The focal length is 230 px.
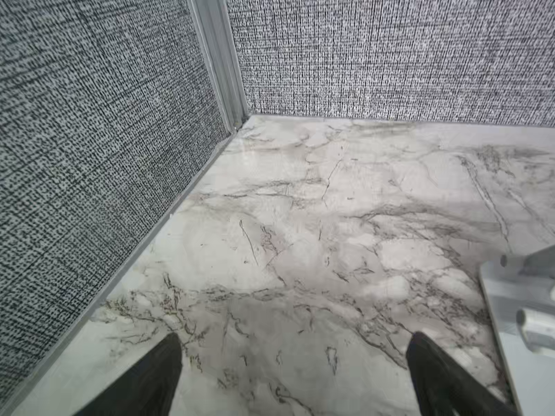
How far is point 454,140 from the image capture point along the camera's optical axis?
0.312m

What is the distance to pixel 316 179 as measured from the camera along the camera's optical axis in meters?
0.297

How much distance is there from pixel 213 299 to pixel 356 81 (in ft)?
1.278

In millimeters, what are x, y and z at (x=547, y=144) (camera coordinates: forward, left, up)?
(281, -351, 78)

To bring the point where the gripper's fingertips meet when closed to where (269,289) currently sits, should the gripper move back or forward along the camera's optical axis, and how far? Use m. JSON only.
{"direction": "forward", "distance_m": 0.113}

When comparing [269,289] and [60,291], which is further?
[60,291]

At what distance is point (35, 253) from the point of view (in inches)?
9.29

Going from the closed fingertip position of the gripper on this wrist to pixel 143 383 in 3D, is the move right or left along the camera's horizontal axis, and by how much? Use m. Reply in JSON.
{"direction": "left", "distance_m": 0.045}

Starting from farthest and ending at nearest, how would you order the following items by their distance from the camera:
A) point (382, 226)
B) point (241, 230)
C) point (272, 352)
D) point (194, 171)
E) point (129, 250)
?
point (194, 171)
point (129, 250)
point (241, 230)
point (382, 226)
point (272, 352)

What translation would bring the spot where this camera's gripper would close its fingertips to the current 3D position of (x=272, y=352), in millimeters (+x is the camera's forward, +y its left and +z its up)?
(79, 9, -48)

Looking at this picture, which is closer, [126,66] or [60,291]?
[60,291]

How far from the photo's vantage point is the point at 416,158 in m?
0.296

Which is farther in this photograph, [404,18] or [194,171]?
[194,171]

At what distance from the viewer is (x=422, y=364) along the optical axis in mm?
78

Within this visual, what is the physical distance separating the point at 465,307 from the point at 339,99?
0.360 m

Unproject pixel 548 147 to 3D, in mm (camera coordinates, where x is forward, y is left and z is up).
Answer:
(277, -347, 73)

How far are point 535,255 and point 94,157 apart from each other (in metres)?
0.415

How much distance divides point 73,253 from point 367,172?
0.350 metres

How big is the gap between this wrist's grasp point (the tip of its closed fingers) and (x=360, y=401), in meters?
0.095

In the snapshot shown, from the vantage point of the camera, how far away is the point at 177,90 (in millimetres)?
374

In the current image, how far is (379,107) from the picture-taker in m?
0.405

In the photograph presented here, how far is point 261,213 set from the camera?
27.0 cm

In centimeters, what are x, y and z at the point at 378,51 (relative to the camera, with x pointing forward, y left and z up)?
(36.4, -16.1, 23.2)

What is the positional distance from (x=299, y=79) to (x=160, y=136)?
0.255 m

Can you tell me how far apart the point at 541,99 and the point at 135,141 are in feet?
1.909

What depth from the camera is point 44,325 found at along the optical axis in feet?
0.812

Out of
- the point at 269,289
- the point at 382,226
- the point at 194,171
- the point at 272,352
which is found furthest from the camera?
the point at 194,171
